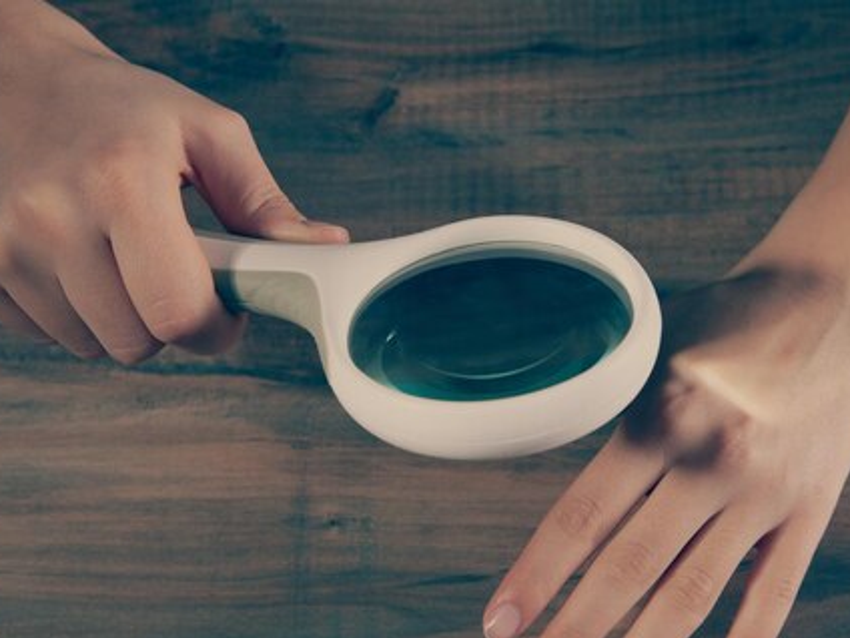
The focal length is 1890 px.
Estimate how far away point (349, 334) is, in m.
0.571
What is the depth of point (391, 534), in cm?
63.4
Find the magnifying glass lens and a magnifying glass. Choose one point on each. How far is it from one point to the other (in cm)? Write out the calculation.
Magnifying glass lens: at (488, 328), depth ~ 58.2 cm
Magnifying glass: at (464, 328), depth ~ 58.2 cm
Difference in the image plane ~ 0.7 cm
Depth difference = 58.2 - 58.2 = 0.0 cm
Total distance = sqrt(difference in the image plane**2 + depth difference**2) = sqrt(0.7**2 + 0.0**2) = 0.7 cm
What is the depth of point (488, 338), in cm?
58.0
